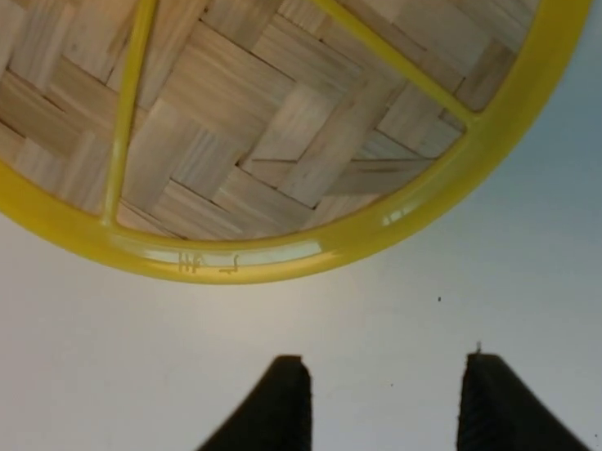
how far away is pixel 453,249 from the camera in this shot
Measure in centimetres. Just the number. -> 23.0
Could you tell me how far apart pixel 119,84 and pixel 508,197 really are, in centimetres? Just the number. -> 11.9
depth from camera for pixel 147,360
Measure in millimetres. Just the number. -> 247
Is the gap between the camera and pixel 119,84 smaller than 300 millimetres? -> Yes
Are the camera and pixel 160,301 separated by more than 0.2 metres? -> Yes
